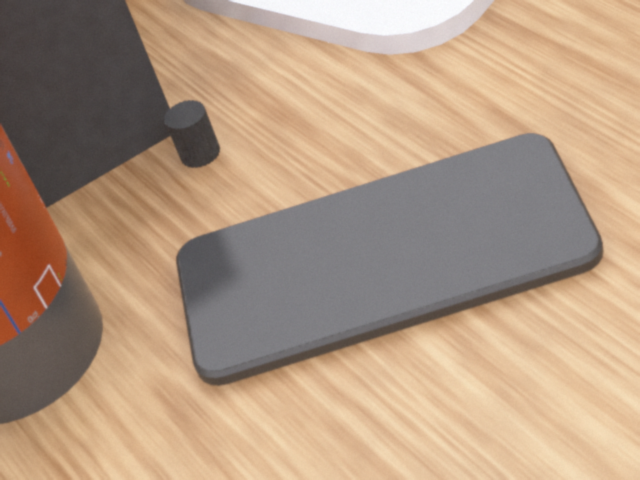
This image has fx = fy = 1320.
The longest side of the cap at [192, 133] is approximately 3 centimetres.
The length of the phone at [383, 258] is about 16 centimetres.
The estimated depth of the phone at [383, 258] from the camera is 51 centimetres.
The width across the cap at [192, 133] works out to 2 centimetres.
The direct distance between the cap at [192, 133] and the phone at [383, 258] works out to 11 centimetres.
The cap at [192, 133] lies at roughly 57 centimetres from the camera.
